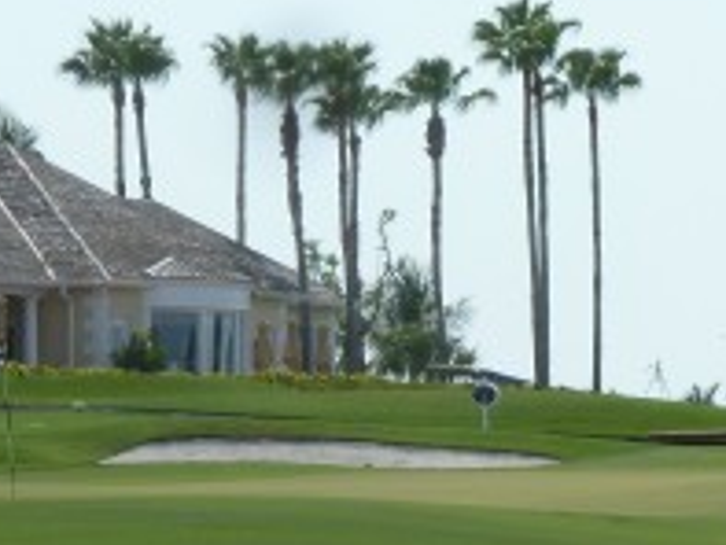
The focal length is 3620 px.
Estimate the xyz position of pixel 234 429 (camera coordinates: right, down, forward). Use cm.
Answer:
(-227, 275, 6353)

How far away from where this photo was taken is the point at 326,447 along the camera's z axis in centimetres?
6277

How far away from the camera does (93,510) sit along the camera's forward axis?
3943 centimetres

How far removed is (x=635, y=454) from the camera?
218 ft

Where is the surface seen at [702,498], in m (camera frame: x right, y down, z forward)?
(4.57, 3.06, 48.75)

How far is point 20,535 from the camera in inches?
1440

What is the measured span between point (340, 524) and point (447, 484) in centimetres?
1480

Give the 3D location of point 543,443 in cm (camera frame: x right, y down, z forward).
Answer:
(338, 320, 6763)

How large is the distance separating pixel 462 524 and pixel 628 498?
35.0 feet

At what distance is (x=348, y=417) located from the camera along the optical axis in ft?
250

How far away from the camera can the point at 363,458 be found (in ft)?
207

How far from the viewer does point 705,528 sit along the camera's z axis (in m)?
41.3

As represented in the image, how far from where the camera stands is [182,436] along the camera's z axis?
205 ft

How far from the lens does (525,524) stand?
38965 millimetres
